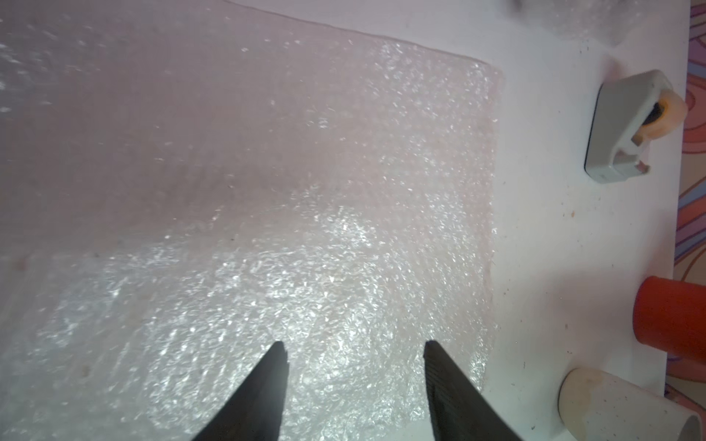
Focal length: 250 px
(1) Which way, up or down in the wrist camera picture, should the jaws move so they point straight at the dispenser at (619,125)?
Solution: up
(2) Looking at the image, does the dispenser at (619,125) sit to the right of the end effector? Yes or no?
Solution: yes
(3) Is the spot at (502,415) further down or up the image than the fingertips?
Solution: down
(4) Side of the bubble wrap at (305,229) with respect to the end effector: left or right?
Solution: left
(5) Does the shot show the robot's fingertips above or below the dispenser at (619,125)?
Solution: below
